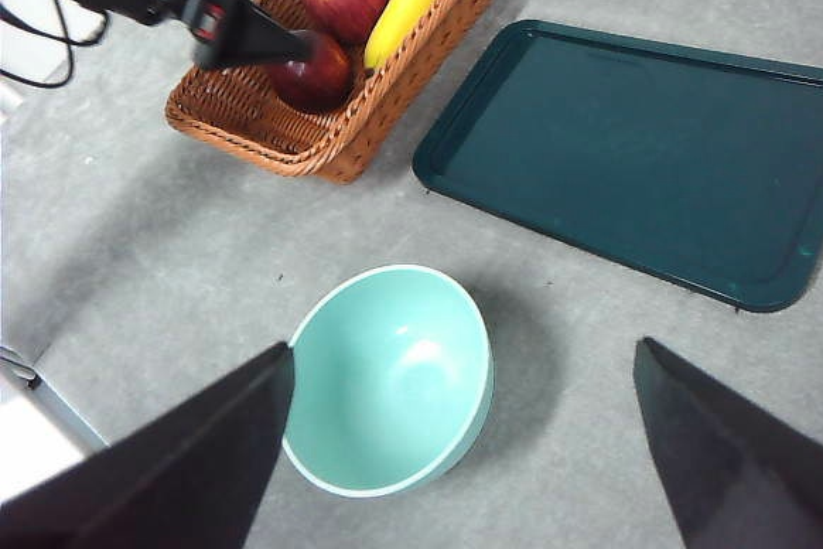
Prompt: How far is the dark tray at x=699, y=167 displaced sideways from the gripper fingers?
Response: Just about 142 millimetres to the right.

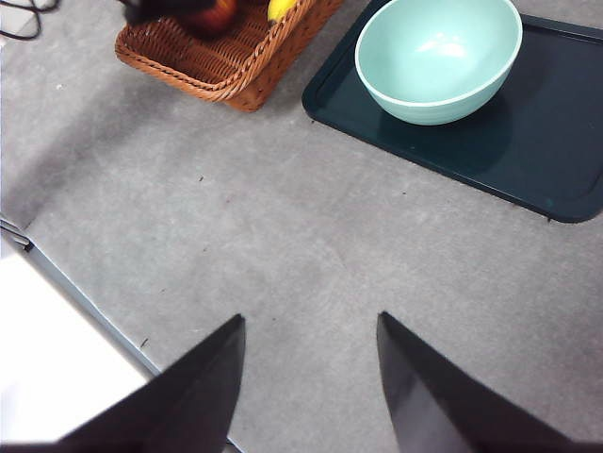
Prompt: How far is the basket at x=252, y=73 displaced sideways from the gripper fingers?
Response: Just about 49 millimetres to the left.

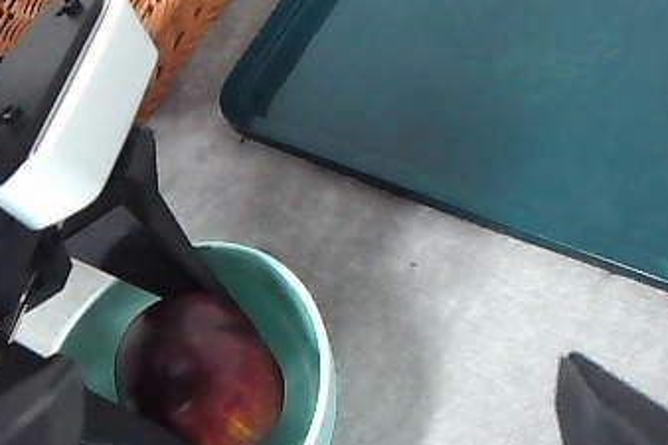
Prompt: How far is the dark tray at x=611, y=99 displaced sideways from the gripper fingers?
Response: Just about 128 millimetres to the right.

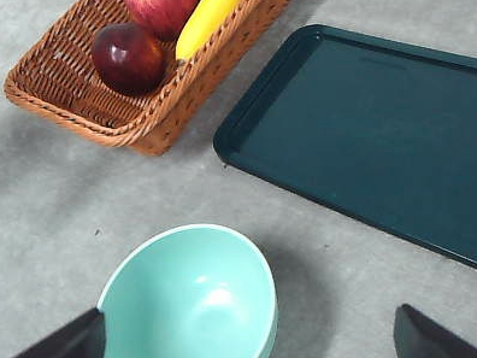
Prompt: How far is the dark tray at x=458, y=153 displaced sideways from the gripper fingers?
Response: Just about 149 millimetres to the right.

